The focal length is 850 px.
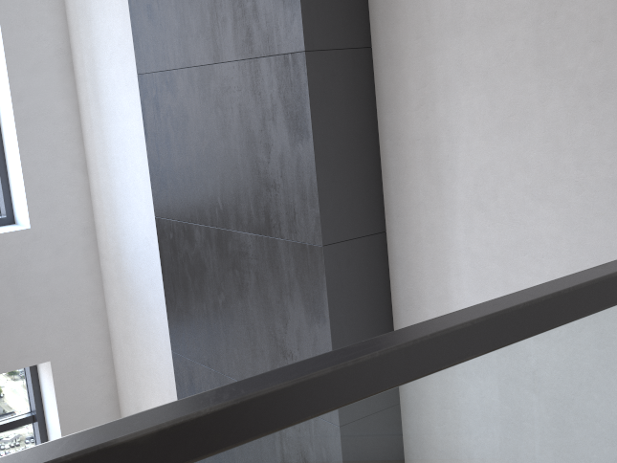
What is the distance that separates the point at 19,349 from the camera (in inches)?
232

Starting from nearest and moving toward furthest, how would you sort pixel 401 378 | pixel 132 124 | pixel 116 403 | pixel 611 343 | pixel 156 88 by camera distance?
pixel 401 378
pixel 611 343
pixel 156 88
pixel 132 124
pixel 116 403

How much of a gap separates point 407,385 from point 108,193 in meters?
5.02

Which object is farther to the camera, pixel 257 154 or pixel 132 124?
pixel 132 124

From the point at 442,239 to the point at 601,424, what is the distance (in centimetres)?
191

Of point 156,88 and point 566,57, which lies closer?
point 566,57

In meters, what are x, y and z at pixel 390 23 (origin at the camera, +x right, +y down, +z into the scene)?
(0.31, -0.79, 3.19)

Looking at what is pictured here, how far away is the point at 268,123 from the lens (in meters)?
3.41

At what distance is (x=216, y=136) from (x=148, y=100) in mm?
686

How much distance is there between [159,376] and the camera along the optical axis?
18.5ft

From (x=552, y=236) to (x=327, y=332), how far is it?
3.30ft

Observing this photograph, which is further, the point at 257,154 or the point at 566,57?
the point at 257,154

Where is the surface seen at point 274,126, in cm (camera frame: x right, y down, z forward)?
(-14, -42, 338)

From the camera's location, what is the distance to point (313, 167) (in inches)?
126

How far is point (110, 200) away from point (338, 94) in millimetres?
2969

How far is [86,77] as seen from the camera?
5.76 m

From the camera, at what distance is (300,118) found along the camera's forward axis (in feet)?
10.6

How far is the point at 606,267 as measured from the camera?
1.25 metres

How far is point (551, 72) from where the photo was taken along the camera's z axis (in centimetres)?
262

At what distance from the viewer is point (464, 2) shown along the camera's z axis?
113 inches

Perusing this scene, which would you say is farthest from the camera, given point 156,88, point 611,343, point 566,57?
point 156,88

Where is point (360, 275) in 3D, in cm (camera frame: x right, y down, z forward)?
(21, 17, 337)

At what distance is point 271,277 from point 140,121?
6.54 ft
